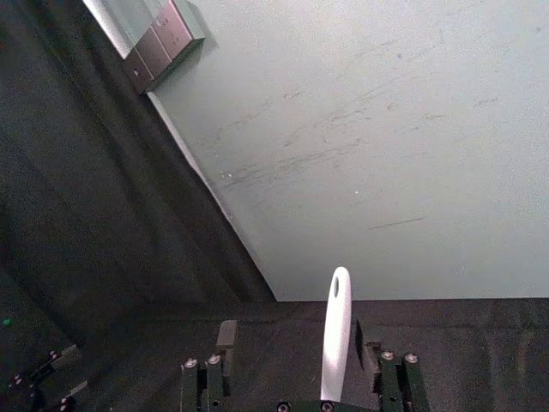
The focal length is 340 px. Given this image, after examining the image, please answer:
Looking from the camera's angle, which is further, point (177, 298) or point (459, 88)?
point (177, 298)

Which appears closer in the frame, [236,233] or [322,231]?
[322,231]

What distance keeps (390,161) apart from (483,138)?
15.6cm

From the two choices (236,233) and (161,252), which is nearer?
(161,252)

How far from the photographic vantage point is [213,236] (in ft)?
3.111

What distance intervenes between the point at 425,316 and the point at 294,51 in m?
0.507

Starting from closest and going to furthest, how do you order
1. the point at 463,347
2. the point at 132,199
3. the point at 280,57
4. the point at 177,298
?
the point at 463,347, the point at 280,57, the point at 132,199, the point at 177,298

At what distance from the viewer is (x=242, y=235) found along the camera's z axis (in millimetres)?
989

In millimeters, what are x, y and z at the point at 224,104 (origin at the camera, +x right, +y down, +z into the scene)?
(-115, -237, 781)

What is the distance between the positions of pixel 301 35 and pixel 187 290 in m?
0.709

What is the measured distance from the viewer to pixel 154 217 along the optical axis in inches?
35.66

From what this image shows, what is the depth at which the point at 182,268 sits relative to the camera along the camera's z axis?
0.941 meters

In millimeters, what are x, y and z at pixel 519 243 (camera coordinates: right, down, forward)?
(436, 65, 595)

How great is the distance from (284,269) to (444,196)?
19.24 inches

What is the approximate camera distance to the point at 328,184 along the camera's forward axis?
0.744 meters

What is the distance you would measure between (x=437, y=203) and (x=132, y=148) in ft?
2.398

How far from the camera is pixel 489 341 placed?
300 millimetres

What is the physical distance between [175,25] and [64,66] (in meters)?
0.312

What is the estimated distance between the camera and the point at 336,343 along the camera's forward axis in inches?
6.08

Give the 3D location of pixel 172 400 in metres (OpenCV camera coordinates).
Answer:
(-0.137, 0.263, 0.455)

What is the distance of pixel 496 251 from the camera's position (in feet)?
2.043

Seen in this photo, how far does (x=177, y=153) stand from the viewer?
90.7 centimetres

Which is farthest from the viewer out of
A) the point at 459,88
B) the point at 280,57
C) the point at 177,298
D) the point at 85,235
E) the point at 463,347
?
the point at 177,298
